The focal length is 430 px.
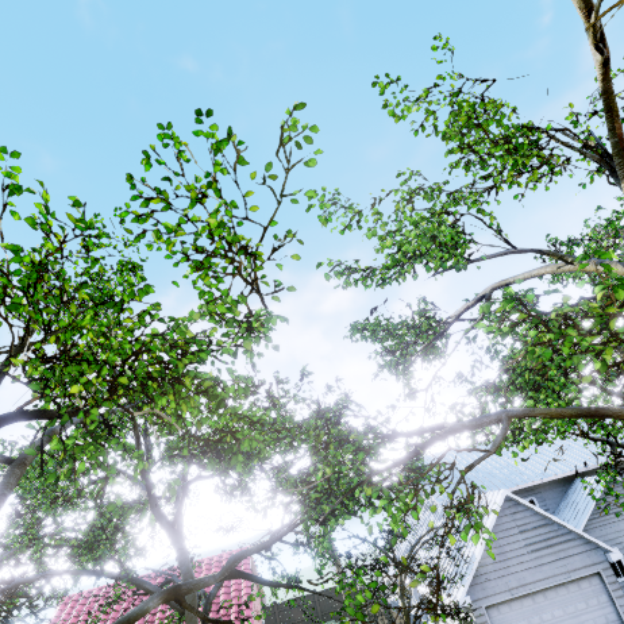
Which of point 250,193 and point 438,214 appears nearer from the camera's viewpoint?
point 250,193

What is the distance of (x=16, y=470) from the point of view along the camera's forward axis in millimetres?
6713

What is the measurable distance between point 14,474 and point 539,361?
9.85 metres

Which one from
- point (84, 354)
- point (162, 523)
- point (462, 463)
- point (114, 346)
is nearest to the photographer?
point (114, 346)

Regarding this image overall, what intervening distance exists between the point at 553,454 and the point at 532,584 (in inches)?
531

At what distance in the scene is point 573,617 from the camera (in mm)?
16974

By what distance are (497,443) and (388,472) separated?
2484 mm

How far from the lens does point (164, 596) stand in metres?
6.49

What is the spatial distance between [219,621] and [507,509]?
15.6 metres

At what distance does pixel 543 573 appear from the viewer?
1749cm

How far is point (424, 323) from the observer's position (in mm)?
12457

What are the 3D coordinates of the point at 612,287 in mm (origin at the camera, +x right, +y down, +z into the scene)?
(2422, -197, 3631)

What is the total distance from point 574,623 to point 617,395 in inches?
354

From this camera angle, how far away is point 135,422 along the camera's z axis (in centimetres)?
1458

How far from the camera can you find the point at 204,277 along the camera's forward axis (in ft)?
15.9

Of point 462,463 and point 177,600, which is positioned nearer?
point 177,600

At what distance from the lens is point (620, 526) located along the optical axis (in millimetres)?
23120

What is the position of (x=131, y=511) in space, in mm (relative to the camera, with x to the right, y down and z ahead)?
(-2111, 2325, 4891)

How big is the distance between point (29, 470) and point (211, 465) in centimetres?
1181

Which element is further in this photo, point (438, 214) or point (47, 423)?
point (438, 214)

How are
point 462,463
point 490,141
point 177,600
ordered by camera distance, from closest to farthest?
point 177,600, point 490,141, point 462,463

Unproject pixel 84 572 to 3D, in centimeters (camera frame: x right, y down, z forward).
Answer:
(-733, 836, 1336)

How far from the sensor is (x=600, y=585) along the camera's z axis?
57.5ft
